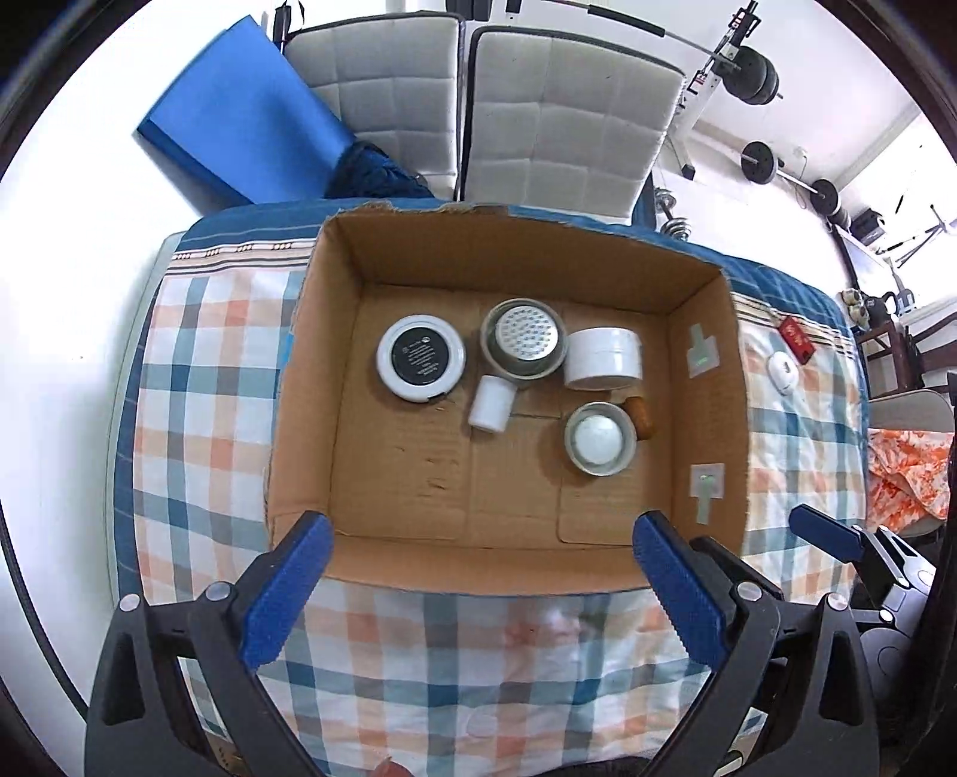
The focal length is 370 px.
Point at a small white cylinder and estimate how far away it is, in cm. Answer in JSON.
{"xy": [492, 404], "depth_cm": 30.4}
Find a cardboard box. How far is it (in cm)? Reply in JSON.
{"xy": [311, 371], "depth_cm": 24.9}
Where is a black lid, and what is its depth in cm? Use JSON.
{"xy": [420, 357], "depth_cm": 30.0}
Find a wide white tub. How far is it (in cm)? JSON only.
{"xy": [603, 357], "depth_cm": 27.4}
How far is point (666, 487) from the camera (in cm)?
32.3
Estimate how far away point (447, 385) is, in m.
0.300
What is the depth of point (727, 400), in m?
0.257
